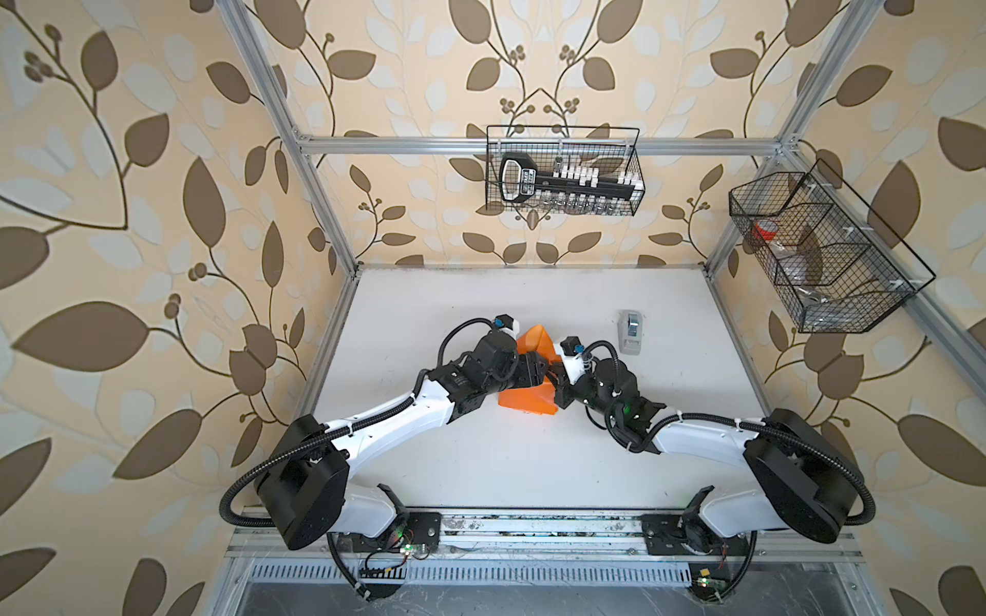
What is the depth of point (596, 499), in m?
0.817
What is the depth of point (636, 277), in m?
1.234
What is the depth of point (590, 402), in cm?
73.0
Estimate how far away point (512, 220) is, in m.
1.126
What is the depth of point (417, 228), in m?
1.146
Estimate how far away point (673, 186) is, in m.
1.035
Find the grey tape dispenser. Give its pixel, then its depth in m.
(630, 322), 1.019 m
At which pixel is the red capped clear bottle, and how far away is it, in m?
(768, 232), 0.898 m
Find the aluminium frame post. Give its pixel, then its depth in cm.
(351, 262), 124.1 cm
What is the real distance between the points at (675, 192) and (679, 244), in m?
0.200
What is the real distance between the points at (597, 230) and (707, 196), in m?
0.310
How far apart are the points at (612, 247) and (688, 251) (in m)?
0.247
